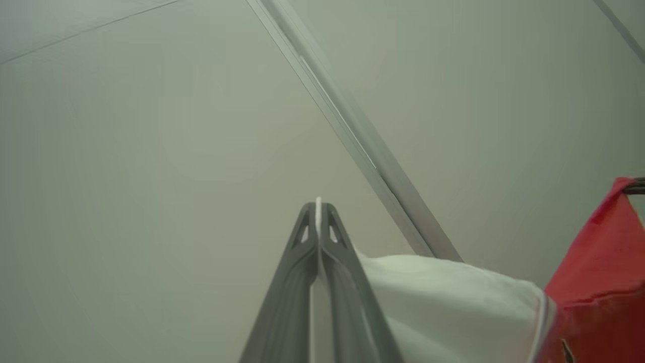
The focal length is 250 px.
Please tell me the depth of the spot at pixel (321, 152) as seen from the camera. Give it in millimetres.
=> 428
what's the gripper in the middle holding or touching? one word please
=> fabric
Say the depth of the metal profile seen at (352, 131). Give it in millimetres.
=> 457
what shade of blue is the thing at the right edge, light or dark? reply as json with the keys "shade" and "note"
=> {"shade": null, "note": "it isn't blue, the thing at the right edge is red"}
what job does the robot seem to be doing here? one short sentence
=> it seems to be lifting or handling some white and red cloth.
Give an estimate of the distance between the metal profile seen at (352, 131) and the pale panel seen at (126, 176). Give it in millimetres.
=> 360
